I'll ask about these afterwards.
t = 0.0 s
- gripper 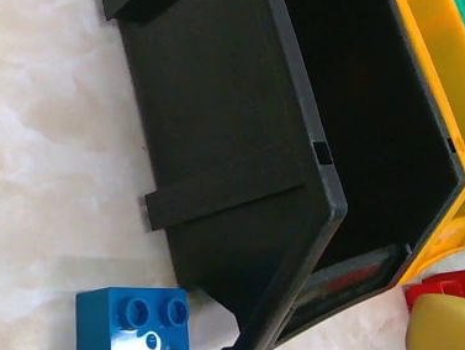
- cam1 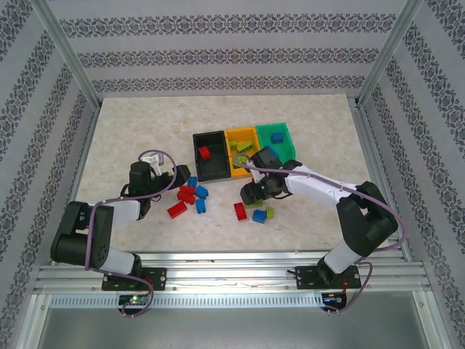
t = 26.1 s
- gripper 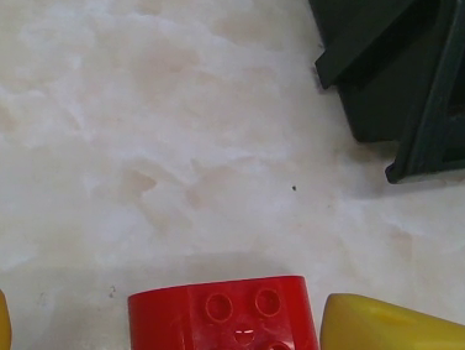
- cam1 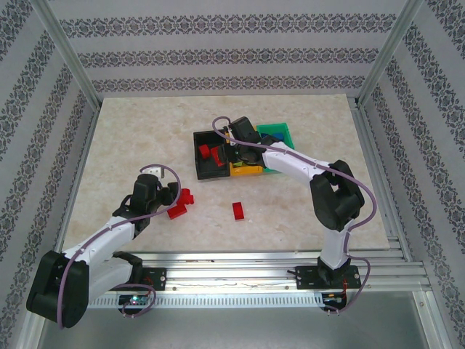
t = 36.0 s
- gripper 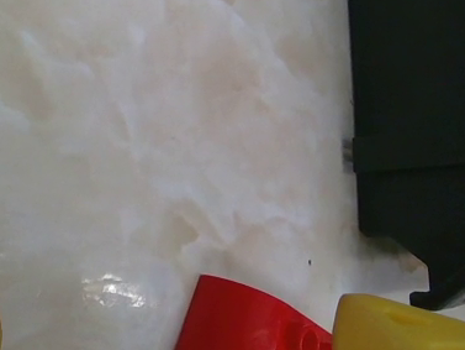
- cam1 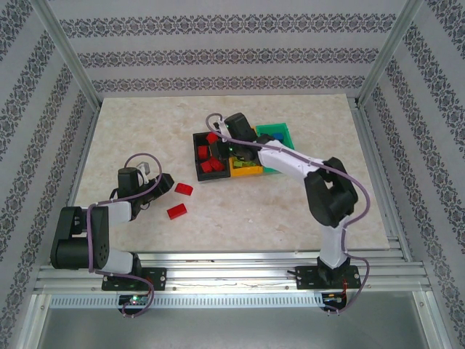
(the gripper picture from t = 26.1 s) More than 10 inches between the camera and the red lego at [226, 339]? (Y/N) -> N
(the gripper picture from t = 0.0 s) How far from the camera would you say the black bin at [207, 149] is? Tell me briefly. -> It's roughly 6.8 inches from the lens.
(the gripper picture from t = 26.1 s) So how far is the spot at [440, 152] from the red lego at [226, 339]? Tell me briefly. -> About 3.9 inches.
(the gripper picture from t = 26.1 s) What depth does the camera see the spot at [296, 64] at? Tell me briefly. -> 8.8 inches from the camera.
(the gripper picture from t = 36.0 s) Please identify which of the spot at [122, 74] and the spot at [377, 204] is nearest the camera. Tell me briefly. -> The spot at [122, 74].
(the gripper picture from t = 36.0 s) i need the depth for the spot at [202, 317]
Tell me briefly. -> The depth is 5.3 inches.
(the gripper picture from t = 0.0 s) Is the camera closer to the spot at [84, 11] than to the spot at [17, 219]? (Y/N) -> N
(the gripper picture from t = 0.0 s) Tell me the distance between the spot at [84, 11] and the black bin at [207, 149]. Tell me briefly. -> 3.2 inches
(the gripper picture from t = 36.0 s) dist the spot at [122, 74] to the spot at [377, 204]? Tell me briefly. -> Roughly 4.8 inches.
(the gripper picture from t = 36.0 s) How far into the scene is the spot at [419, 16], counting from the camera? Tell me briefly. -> About 7.8 inches.
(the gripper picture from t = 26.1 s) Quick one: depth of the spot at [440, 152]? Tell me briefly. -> The spot at [440, 152] sits about 7.1 inches away.
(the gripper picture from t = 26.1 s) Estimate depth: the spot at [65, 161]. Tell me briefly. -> Approximately 6.7 inches.
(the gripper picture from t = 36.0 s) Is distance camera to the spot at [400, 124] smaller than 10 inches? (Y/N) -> Y
